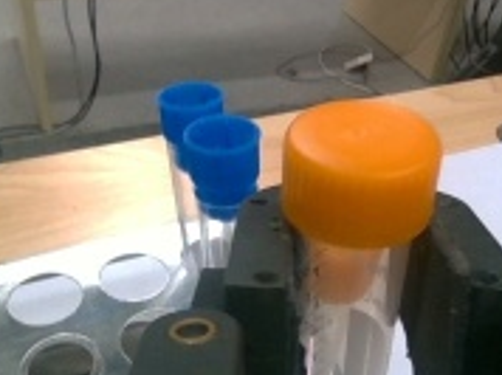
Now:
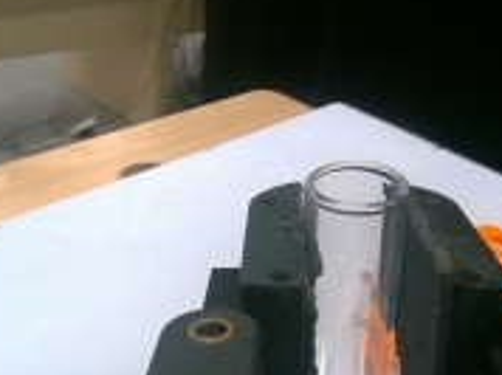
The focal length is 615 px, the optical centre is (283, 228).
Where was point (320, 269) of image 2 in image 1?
moved
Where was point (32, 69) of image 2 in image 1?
out of view
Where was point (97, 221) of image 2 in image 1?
[493, 188]
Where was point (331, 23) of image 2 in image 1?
out of view
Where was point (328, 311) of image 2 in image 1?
moved
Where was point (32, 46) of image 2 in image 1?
out of view
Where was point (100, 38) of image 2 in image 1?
out of view
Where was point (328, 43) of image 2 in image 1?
out of view
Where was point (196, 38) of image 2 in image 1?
out of view
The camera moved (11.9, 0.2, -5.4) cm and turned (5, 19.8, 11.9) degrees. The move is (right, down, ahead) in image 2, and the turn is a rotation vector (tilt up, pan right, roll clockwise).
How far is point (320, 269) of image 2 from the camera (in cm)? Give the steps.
Same point in image 1: it moved, so can't triangulate
Depth by eye ≈ 9.4 cm
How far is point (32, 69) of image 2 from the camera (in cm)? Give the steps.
Same point in image 1: out of view, so can't triangulate
Depth by eye ≈ 237.4 cm
